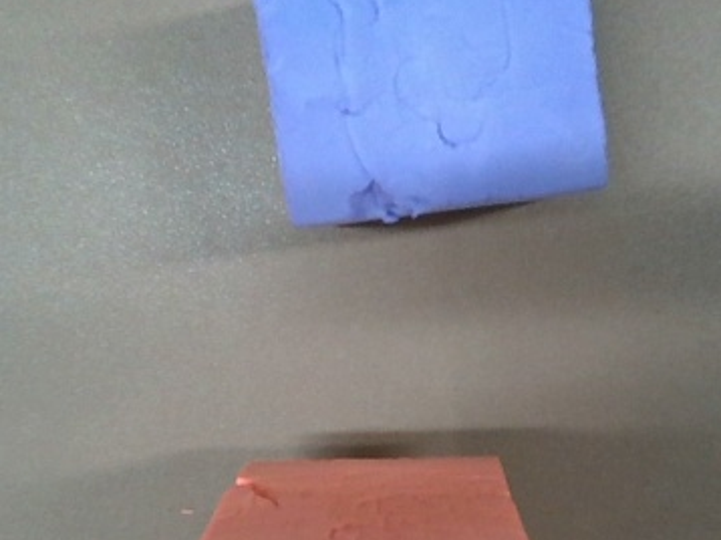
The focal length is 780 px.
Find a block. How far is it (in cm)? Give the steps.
Location: (425, 21)
Endpoints: (266, 68), (590, 17)
Apparent size = sqrt((590 - 266)^2 + (68 - 17)^2) = 328 px
Real size ≈ 6.0 cm
Distance from the camera = focal length * real size / apparent size = 780 * 6.0 / 328 = 14.3 cm
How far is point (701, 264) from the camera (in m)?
0.21
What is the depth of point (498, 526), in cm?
15.2
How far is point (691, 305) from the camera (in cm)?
20.9
